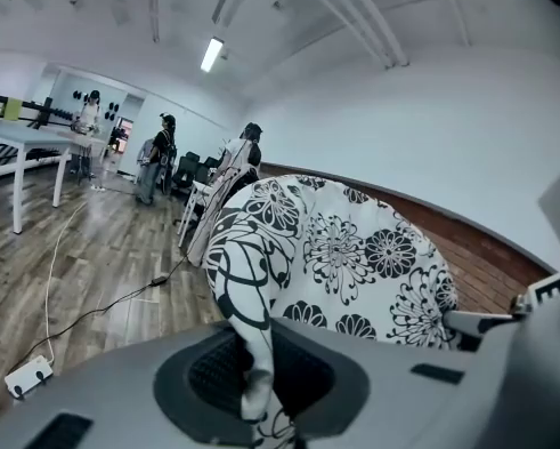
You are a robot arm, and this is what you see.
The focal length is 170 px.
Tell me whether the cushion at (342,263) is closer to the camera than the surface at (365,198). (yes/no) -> yes
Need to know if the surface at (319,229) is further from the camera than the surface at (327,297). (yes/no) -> yes
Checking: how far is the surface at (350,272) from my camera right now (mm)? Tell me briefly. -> Roughly 221 mm.
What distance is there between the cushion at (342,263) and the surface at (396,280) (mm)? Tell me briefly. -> 89 mm or so.
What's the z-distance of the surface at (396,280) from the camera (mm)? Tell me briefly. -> Estimated at 223 mm.
